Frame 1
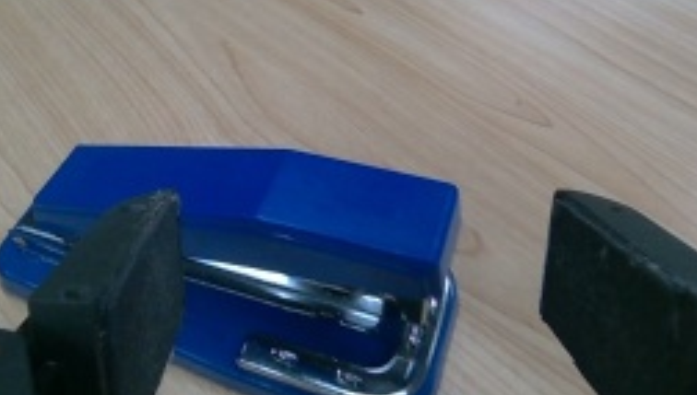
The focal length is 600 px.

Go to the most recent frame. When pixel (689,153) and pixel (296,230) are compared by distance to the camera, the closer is pixel (296,230).
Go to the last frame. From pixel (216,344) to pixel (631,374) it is 10.8 centimeters.
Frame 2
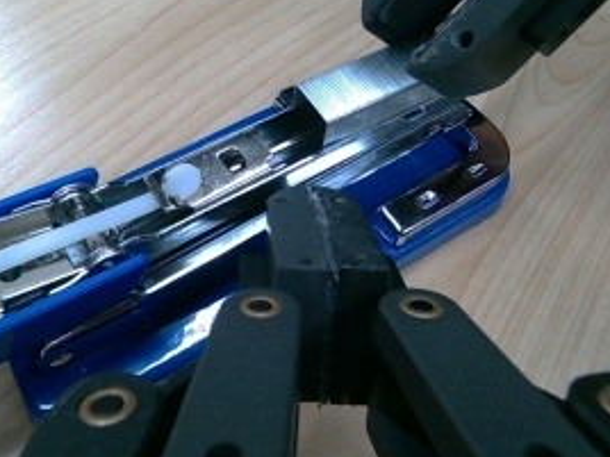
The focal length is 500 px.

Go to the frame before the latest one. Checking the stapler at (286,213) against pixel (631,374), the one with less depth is pixel (631,374).
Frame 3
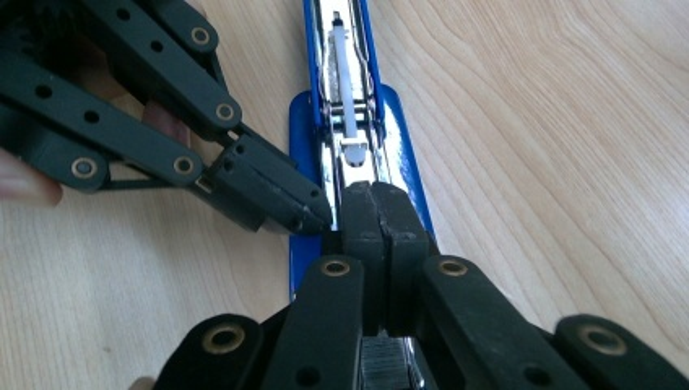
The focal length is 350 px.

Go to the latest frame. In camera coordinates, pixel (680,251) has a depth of 14.1 centimeters.
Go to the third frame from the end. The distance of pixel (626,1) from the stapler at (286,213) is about 22.4 centimeters.
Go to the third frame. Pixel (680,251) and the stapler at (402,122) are 12.3 centimeters apart.
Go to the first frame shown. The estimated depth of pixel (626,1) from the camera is 27.9 centimeters.
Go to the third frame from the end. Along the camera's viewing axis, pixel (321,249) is 12.8 centimeters out.
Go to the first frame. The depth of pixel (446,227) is 12.7 centimeters.
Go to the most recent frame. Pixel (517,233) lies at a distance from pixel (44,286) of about 19.0 centimeters.
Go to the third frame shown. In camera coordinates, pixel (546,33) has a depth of 17.7 centimeters.
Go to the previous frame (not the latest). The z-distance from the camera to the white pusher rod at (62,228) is 8.6 centimeters.
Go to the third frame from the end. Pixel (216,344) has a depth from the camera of 15.9 centimeters.
